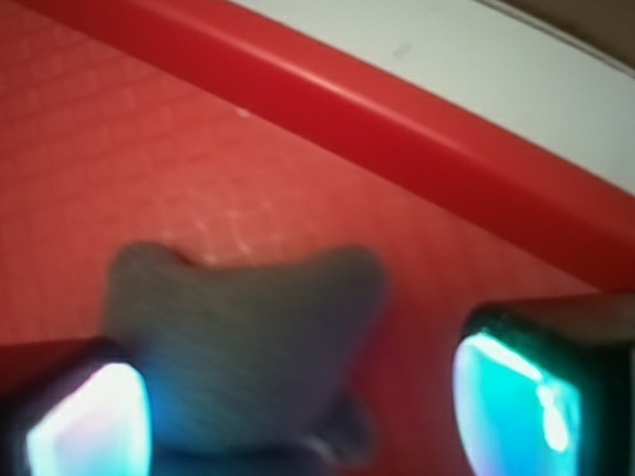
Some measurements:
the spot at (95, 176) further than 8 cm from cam yes
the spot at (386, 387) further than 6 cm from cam yes
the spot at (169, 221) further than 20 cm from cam no
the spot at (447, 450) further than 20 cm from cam no
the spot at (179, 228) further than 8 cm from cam yes
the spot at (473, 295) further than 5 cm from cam yes
